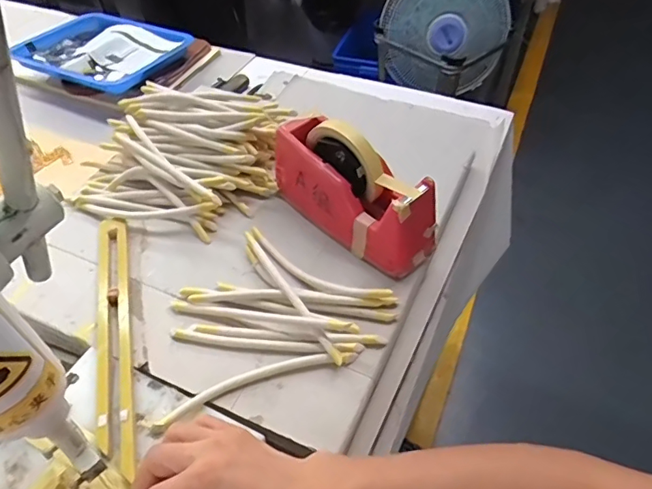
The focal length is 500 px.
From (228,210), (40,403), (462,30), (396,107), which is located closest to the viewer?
(40,403)

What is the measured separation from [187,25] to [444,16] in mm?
911

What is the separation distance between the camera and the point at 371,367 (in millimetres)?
461

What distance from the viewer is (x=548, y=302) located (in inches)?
52.02

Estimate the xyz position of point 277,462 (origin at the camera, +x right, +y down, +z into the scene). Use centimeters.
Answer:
(-3.7, 16.4, 37.5)

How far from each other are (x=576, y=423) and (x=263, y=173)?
3.335 ft

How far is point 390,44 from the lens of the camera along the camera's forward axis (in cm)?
159.2

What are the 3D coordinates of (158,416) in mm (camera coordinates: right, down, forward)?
(-147, 151, 437)

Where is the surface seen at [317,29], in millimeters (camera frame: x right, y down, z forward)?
(-37, -891, 2063)

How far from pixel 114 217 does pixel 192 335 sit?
0.665 feet

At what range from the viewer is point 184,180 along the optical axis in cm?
57.0

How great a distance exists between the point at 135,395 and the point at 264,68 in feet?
2.178

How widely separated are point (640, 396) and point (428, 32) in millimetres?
1146

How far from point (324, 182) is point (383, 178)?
0.210 feet

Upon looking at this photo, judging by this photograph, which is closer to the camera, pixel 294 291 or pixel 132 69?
pixel 294 291

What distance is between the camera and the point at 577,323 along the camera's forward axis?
4.311 ft

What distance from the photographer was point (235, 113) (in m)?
0.610

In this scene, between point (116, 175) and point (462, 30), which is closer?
point (116, 175)

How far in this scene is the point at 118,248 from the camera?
0.561 meters

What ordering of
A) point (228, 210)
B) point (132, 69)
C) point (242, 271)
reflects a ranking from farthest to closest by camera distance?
1. point (132, 69)
2. point (228, 210)
3. point (242, 271)

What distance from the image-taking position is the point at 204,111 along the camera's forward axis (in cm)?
62.3

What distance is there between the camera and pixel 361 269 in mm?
535

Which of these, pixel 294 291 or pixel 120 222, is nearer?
pixel 294 291
